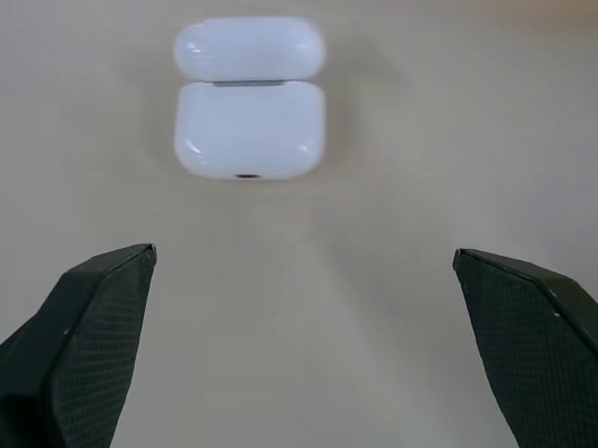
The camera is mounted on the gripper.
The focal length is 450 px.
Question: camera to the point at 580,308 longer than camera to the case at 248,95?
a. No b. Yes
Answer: a

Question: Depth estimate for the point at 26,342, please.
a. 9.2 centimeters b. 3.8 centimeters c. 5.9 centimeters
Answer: c

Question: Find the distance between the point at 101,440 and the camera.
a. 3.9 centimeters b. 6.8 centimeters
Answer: b

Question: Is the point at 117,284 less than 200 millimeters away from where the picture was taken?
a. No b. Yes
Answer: b

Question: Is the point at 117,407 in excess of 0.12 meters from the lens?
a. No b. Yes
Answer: a

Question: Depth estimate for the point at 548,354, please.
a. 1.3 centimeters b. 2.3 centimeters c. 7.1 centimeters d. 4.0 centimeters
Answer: c

